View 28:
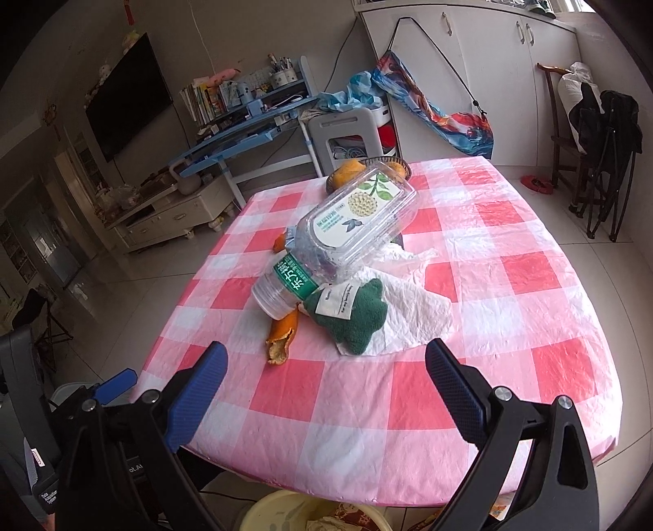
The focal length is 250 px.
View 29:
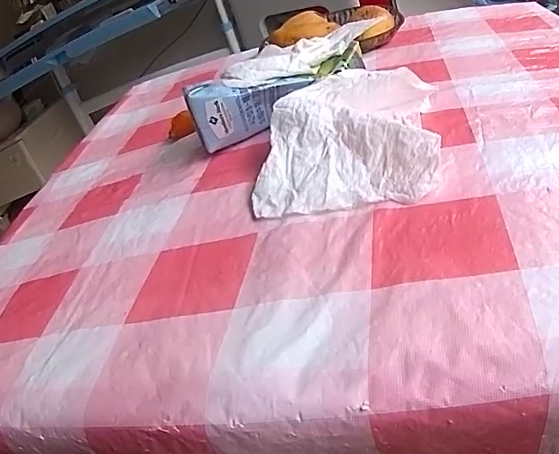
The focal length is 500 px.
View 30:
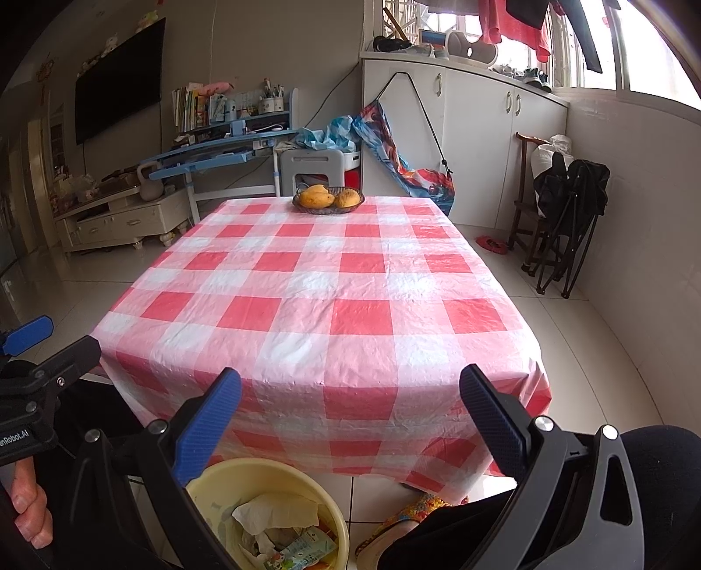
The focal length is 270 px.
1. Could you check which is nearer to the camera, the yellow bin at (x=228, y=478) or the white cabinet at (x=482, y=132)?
The yellow bin
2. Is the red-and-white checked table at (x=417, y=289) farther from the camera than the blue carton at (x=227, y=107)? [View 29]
No
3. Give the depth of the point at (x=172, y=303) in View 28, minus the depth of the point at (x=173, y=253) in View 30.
78.6 cm
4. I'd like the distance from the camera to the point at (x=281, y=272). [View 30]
Roughly 32.2 cm
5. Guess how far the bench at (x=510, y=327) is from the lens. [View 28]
Roughly 15.8 cm
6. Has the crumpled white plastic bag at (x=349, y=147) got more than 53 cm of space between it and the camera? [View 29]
No
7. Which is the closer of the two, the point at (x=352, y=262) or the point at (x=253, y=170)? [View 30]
The point at (x=352, y=262)
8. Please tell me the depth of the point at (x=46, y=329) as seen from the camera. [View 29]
Roughly 23.6 cm
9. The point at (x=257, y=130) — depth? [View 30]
Roughly 118.6 cm
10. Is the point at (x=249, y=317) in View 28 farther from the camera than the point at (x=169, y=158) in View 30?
No
